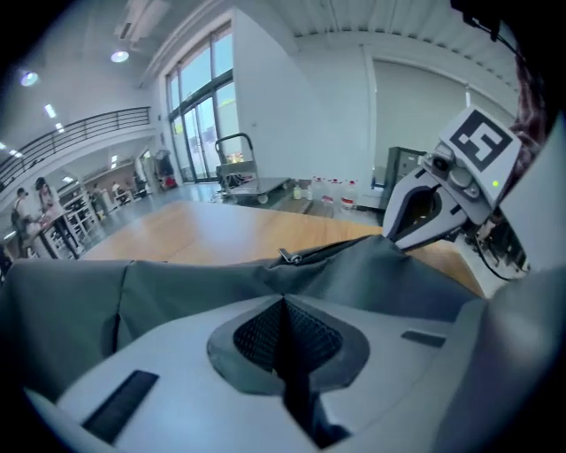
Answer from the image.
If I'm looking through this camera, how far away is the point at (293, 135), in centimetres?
The depth is 203.0 centimetres.

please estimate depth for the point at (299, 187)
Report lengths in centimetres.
The depth is 235.4 centimetres.

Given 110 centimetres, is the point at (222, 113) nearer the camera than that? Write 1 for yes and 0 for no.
0

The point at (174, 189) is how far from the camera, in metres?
Approximately 3.810 metres.

